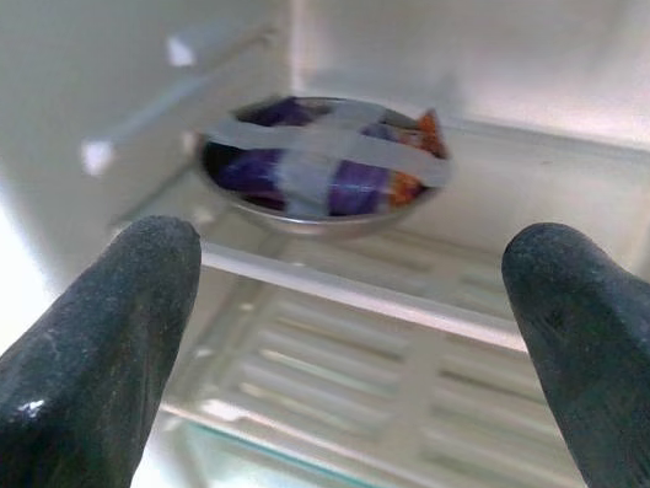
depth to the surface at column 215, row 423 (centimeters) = 37
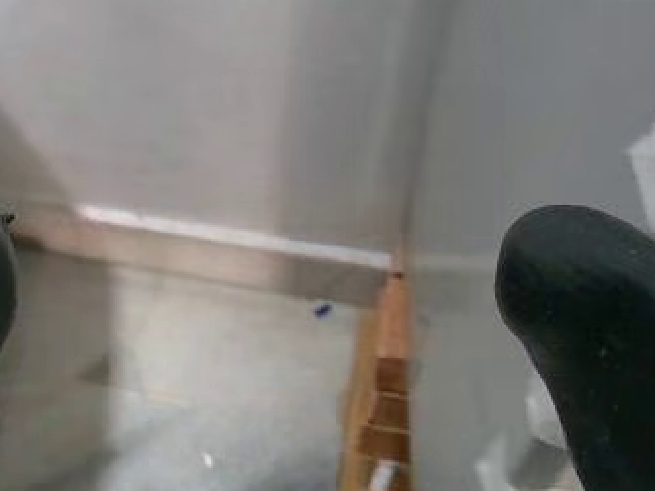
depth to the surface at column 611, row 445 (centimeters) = 9
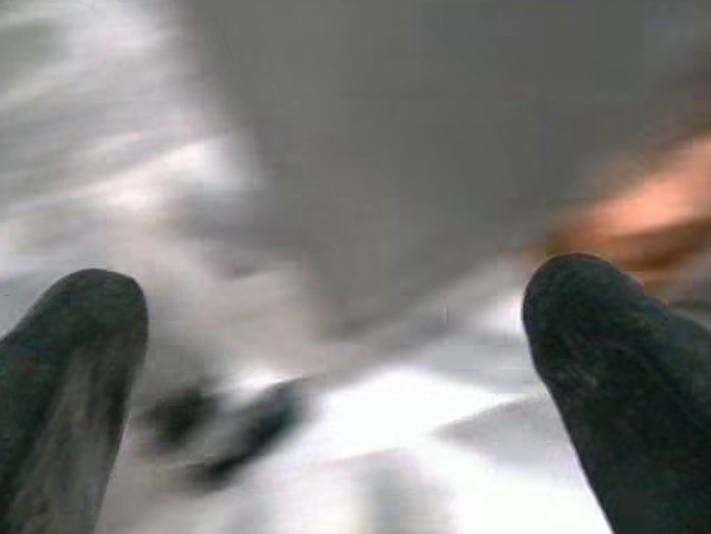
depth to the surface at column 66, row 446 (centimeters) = 7
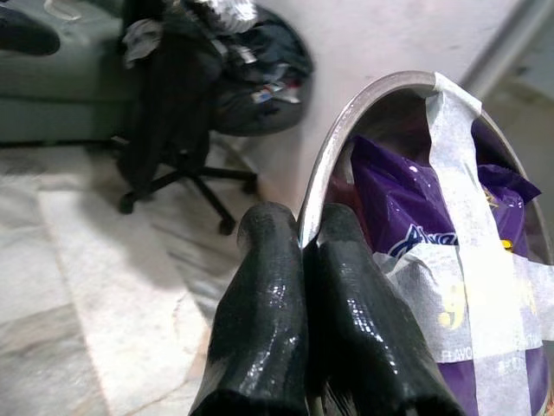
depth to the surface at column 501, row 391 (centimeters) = 11
